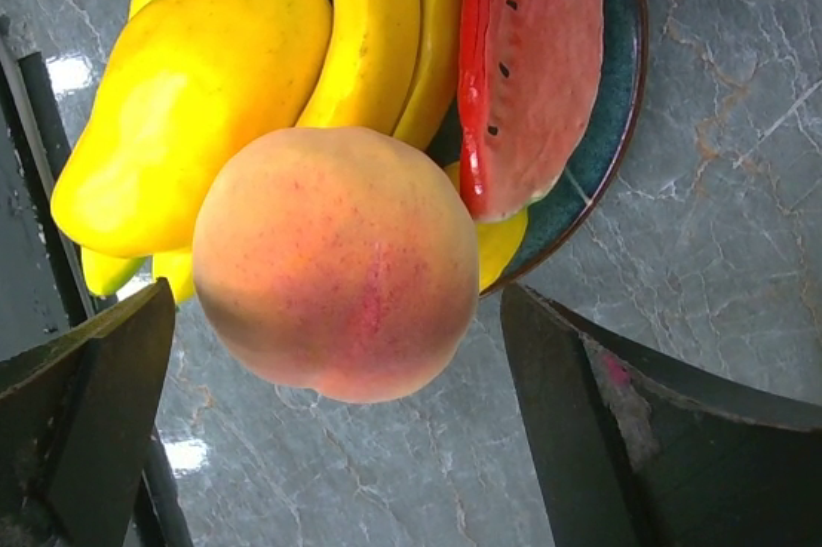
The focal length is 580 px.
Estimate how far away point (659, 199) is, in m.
0.240
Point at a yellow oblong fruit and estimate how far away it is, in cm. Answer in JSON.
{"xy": [201, 85], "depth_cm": 17.5}
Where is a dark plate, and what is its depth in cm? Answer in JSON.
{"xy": [615, 129], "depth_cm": 21.3}
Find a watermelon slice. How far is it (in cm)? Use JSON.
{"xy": [533, 25], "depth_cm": 17.9}
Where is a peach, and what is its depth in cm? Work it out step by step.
Position in the image: (336, 263)
Endpoints: (193, 265), (477, 265)
Apparent size = 477 - 193 = 284 px
Actual size ≈ 7.3 cm
Depth = focal length × actual size / apparent size = 580 × 7.3 / 284 = 14.9 cm
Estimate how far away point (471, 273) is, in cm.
14.9
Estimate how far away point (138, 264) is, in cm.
23.3
